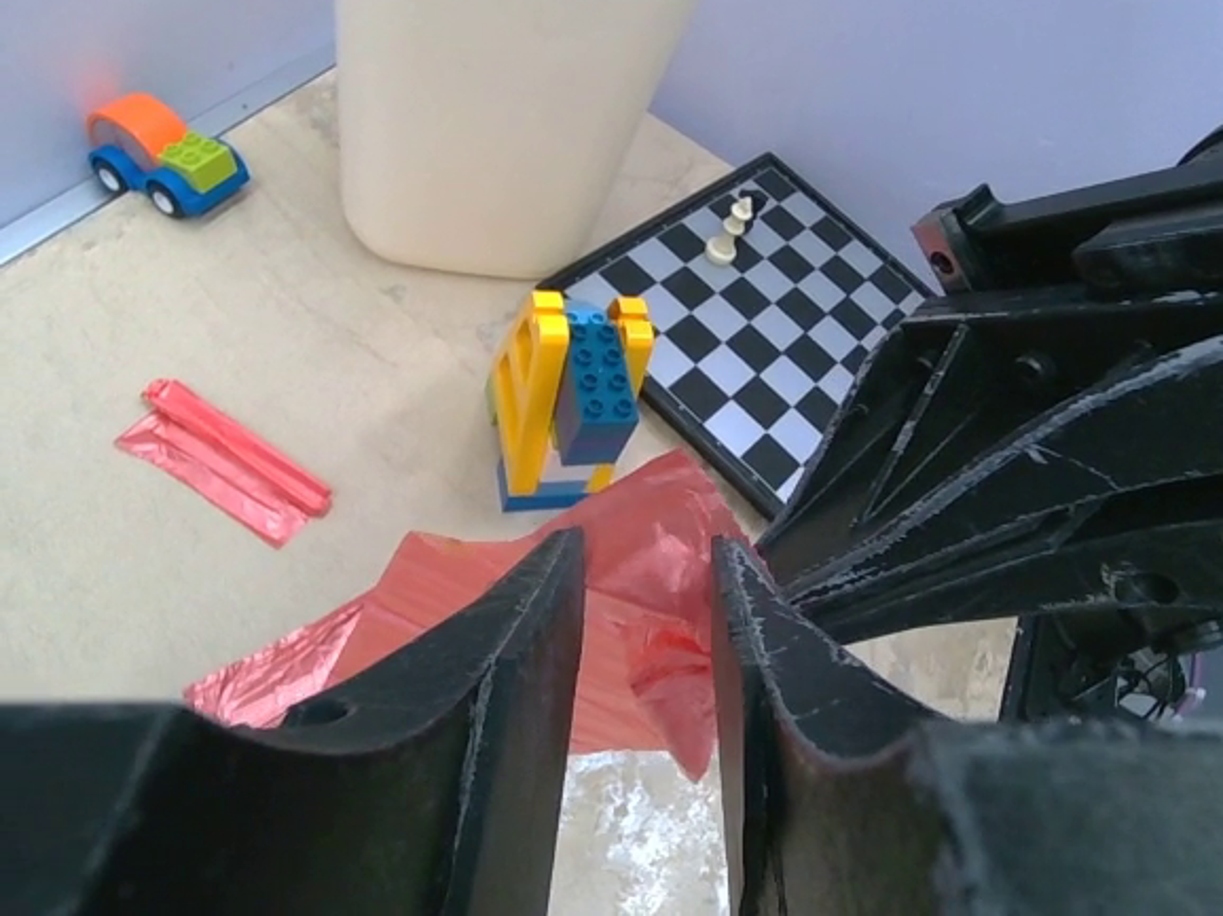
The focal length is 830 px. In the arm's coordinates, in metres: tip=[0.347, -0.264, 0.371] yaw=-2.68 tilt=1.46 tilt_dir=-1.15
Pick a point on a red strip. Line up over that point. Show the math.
Red strip: at (185, 438)
Where the gripper would land: (630, 573)
Gap right in the picture ≈ -0.189 m
Gap up in the picture ≈ 0.202 m
Picture right, in the arm's axes = (cos(yaw), sin(yaw)) = (cos(-2.68), sin(-2.68)) = (-0.895, -0.445)
Picture up, in the arm's axes = (-sin(yaw), cos(yaw)) = (0.445, -0.895)
Move = gap right × picture right + gap up × picture up = -0.189 × (-0.895, -0.445) + 0.202 × (0.445, -0.895) = (0.259, -0.097) m
Goal = tip + move = (0.347, -0.264) + (0.259, -0.097) = (0.606, -0.361) m
Distance to move = √(0.259² + (-0.097)²) = 0.277 m
Lined up before the move (within 0.02 m)? 0.277 ≥ 0.02, so no
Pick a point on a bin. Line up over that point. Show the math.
Bin: at (510, 28)
Where the gripper would land: (630, 573)
Gap right in the picture ≈ -0.049 m
Gap up in the picture ≈ 0.356 m
Picture right, in the arm's axes = (cos(yaw), sin(yaw)) = (cos(-2.68), sin(-2.68)) = (-0.895, -0.445)
Picture up, in the arm's axes = (-sin(yaw), cos(yaw)) = (0.445, -0.895)
Move = gap right × picture right + gap up × picture up = -0.049 × (-0.895, -0.445) + 0.356 × (0.445, -0.895) = (0.202, -0.297) m
Goal = tip + move = (0.347, -0.264) + (0.202, -0.297) = (0.549, -0.561) m
Distance to move = √(0.202² + (-0.297)²) = 0.359 m
Lined up before the move (within 0.02 m)? 0.359 ≥ 0.02, so no
